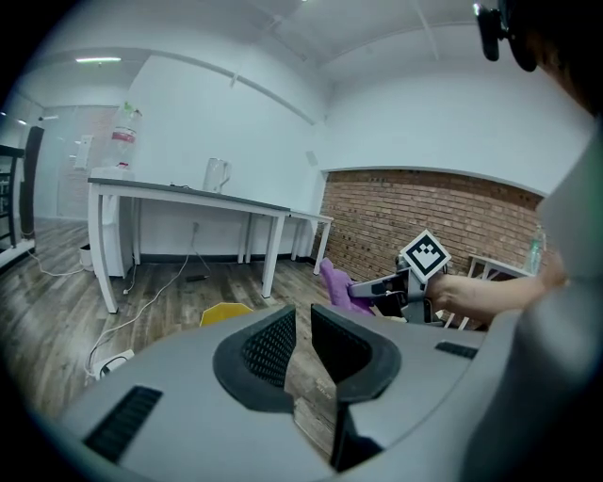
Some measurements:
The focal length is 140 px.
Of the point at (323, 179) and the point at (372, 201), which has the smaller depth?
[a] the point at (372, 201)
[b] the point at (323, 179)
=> a
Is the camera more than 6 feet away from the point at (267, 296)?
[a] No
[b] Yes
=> a
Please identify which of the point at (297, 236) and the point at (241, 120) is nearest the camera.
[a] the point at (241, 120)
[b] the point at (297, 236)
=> a
